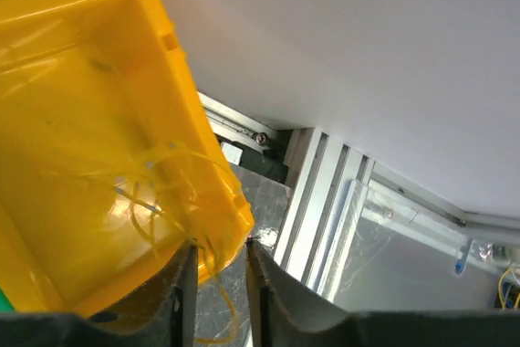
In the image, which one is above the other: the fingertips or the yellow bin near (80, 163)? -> the yellow bin near (80, 163)
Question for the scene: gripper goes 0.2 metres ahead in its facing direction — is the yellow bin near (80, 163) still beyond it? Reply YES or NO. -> NO
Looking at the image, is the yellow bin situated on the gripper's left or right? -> left
